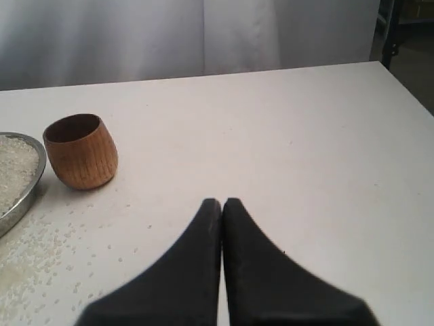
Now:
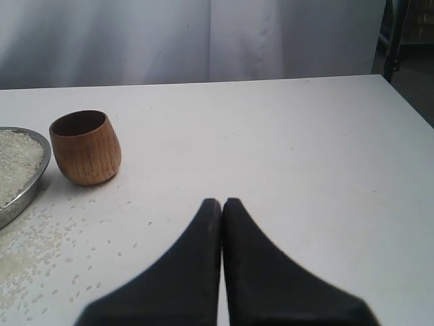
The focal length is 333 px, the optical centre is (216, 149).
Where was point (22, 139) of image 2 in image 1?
[17, 144]
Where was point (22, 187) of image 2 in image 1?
[18, 196]
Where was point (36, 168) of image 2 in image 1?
[32, 175]
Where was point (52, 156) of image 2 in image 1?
[48, 162]
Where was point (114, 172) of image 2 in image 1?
[112, 175]
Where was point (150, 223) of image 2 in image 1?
[149, 226]
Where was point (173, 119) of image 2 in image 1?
[169, 117]
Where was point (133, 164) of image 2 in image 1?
[131, 165]
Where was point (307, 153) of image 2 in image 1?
[305, 147]
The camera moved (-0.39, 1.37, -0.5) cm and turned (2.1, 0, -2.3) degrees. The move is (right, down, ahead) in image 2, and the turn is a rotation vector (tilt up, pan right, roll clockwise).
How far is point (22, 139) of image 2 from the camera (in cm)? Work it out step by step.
Same point in image 1: (17, 144)
Lens distortion: small
Corrected for the turn = (17, 144) rotated by (-2.1, 0, 2.3) degrees = (17, 148)
Shift in y = 148 − 139 = 9 px, too small to triangulate
Depth ≈ 45.5 cm
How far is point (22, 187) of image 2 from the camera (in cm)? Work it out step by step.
Same point in image 1: (18, 196)
Lens distortion: small
Corrected for the turn = (18, 196) rotated by (-2.1, 0, 2.3) degrees = (15, 200)
Shift in y = 200 − 187 = 13 px
Pixels from centre = 200 − 149 = 51 px
Depth = (focal length × move down − pixels from centre × move ahead) / shift = (333 × 1.37 − 51 × (-0.5)) / 13 = (456.21 − (-25.5)) / 13 = 481.71 / 13 = 37.1 cm
